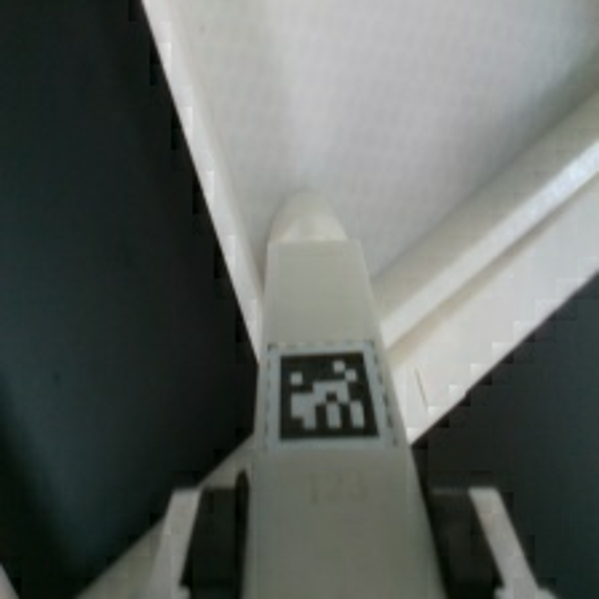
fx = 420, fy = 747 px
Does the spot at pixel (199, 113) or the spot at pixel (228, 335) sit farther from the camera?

spot at pixel (228, 335)

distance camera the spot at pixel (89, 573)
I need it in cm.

19.6

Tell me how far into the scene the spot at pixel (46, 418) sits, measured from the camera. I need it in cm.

18.1

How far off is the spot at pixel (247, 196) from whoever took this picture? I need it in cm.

17.1

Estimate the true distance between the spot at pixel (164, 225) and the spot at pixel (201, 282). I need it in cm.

2.0

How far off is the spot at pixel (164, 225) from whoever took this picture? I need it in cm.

17.2

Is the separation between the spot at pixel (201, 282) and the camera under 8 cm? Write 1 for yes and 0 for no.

0

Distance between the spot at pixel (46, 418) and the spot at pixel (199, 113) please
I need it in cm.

10.7

